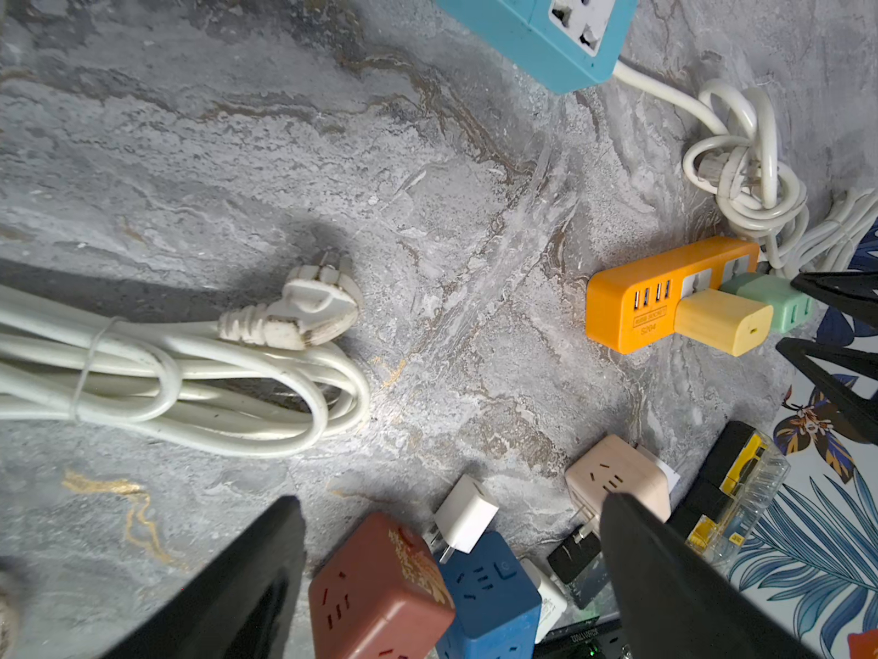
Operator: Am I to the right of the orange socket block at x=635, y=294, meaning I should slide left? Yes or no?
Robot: No.
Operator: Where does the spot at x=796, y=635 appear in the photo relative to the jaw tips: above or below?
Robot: Below.
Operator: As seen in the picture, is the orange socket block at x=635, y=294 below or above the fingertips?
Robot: Above.
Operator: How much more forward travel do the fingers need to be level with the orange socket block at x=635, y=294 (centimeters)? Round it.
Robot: Roughly 16 cm.
